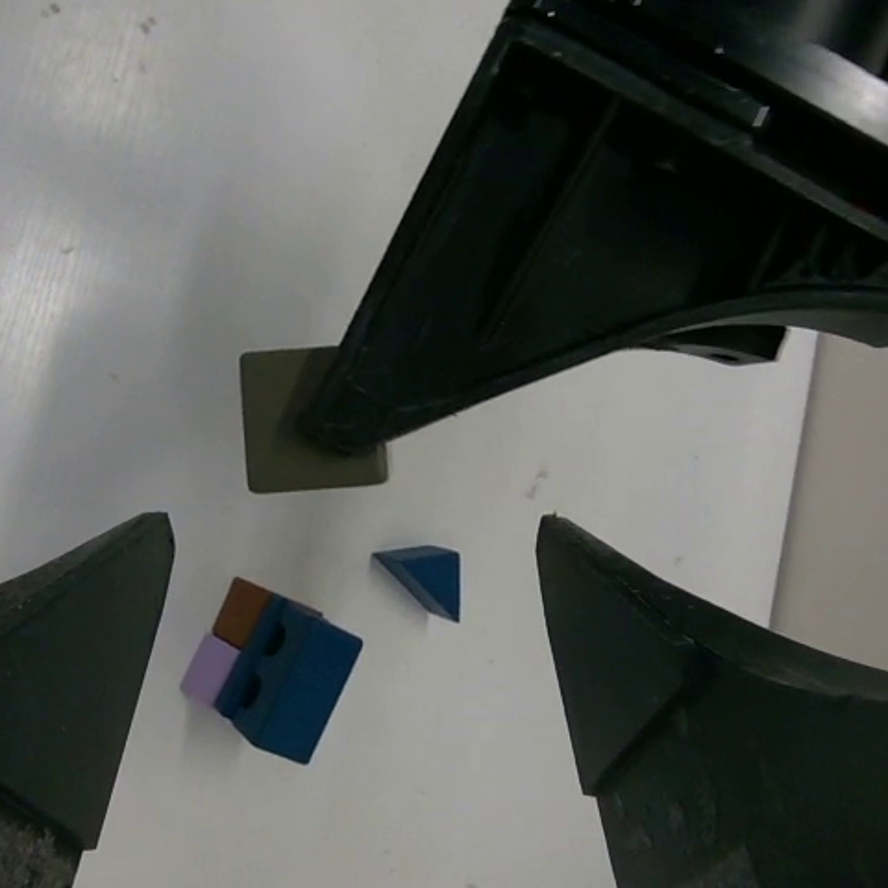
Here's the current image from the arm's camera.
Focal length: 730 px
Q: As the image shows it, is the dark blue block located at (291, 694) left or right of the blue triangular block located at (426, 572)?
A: Left.
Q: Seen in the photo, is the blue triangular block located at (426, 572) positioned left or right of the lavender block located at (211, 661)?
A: Right.
